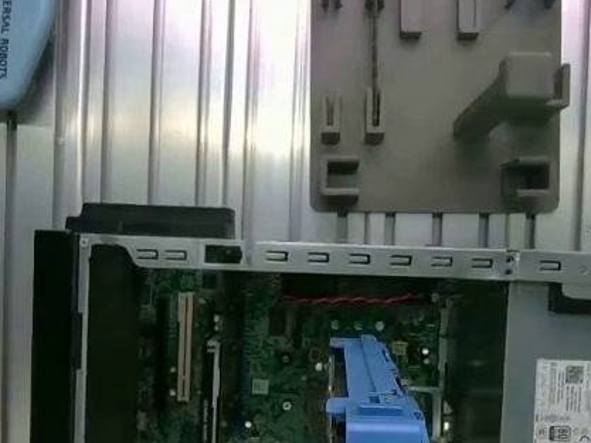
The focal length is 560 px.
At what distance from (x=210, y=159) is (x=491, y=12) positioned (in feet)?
0.87

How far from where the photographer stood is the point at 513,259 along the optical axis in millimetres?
297

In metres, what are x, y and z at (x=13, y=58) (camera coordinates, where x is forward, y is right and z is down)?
(0.462, -0.218, -0.125)

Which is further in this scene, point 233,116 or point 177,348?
point 233,116

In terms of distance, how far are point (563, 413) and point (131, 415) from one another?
1.019ft

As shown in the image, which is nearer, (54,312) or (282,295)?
(54,312)

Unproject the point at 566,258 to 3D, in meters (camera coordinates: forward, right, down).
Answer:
(0.295, 0.147, 0.020)

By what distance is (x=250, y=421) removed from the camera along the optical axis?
1.478 feet

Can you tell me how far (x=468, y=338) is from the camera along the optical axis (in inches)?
15.42

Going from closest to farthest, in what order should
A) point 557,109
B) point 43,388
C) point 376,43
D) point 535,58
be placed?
1. point 43,388
2. point 535,58
3. point 557,109
4. point 376,43

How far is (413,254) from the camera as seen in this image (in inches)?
11.72

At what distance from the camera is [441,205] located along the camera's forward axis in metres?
0.47

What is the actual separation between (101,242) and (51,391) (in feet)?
0.28

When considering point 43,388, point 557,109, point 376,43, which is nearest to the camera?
point 43,388

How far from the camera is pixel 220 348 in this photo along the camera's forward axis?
0.39 metres

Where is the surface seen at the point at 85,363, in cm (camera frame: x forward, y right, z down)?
(30.9, -11.4, 7.7)

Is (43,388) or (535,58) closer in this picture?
(43,388)

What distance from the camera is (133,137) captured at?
492 mm

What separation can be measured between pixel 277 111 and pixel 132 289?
0.617 ft

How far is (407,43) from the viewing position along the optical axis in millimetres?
473

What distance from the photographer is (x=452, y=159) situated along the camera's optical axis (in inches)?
18.37

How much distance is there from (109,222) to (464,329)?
253 mm

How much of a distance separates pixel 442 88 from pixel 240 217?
0.657 ft
